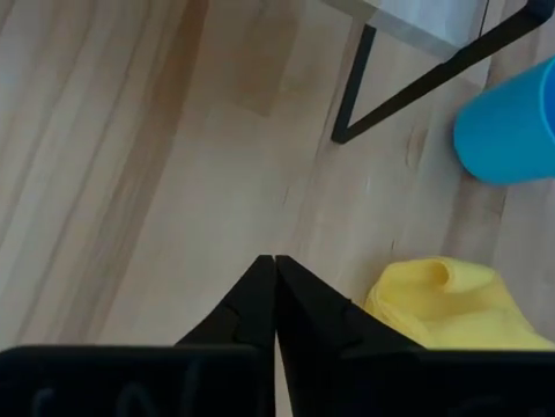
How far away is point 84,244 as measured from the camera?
25.9 centimetres

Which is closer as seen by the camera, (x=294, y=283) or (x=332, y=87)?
(x=294, y=283)

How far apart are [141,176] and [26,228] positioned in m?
0.088

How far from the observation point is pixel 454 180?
0.350 meters

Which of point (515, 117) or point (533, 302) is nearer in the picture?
point (515, 117)

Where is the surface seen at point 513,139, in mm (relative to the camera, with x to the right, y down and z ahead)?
(172, -50, 288)

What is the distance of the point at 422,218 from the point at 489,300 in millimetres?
86

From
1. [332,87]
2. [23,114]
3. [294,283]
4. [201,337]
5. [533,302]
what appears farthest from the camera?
[533,302]

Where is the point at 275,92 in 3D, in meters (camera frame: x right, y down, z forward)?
(-0.002, -0.096, 0.313)

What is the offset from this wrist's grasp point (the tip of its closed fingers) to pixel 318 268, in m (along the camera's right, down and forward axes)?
(0.032, 0.028, 0.197)

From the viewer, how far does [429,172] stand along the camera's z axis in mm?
344

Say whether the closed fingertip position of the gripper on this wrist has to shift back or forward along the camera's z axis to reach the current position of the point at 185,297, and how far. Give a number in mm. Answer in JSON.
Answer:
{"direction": "forward", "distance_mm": 165}

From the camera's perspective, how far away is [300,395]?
7.8 centimetres

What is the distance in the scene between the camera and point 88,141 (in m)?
0.267

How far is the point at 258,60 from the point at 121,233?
0.177m

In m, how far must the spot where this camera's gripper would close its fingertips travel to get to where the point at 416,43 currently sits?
0.138

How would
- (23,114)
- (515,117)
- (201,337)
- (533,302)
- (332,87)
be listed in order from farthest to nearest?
(533,302)
(332,87)
(515,117)
(23,114)
(201,337)

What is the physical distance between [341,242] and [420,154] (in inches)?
4.31

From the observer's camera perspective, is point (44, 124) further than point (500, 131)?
No

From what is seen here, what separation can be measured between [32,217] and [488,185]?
383 millimetres

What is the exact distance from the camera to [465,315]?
298 mm

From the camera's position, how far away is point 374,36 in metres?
0.344

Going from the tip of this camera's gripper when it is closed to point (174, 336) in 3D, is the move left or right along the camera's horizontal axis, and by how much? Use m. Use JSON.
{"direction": "left", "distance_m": 0.077}

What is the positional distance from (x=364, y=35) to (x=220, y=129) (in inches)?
6.28

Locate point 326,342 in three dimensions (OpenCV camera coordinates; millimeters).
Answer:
(8, 22, 61)

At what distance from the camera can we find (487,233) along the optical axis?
35.4 centimetres

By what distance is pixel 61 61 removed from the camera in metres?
0.268
